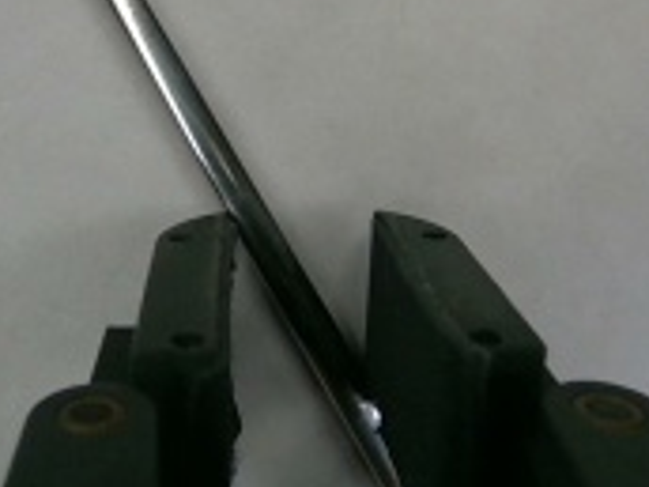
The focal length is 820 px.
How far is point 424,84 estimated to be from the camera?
0.371 ft

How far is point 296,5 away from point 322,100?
1.3 centimetres

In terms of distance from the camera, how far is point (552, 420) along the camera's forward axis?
7.0 centimetres

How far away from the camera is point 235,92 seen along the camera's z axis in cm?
10.8

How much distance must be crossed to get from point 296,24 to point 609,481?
70 millimetres

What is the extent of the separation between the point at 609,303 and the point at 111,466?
0.082 metres

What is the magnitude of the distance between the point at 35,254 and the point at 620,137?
0.268 feet

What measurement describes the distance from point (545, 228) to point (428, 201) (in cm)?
1.7

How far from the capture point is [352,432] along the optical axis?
0.375 feet

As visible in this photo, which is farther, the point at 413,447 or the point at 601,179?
the point at 601,179

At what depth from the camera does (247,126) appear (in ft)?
0.358

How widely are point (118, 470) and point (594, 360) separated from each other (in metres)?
0.080

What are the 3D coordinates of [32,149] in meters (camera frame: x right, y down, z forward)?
(-0.039, -0.012, 0.104)

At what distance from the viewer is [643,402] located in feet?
0.242

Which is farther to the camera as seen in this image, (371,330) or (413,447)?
(371,330)

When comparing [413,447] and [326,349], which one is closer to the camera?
[413,447]

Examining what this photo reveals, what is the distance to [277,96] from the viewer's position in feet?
0.359

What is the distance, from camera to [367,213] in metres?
0.113

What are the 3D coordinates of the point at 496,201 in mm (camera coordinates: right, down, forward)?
(23, -6, 116)

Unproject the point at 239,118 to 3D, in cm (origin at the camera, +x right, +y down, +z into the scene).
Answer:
(-1.2, -1.7, 10.9)

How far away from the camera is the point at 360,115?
11.2 cm
